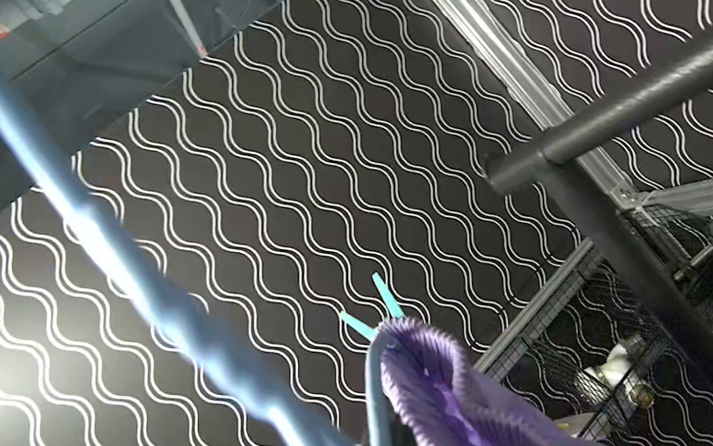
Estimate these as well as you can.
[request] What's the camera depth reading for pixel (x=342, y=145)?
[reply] 0.623 meters, roughly.
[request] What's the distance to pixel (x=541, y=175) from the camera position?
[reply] Estimated at 0.211 meters.
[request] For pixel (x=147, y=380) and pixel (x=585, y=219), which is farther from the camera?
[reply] That's pixel (x=147, y=380).
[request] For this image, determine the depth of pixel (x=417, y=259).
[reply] Maybe 0.624 meters.
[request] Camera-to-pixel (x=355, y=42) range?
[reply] 0.640 meters or so.
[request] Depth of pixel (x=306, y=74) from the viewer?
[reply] Roughly 0.626 meters.
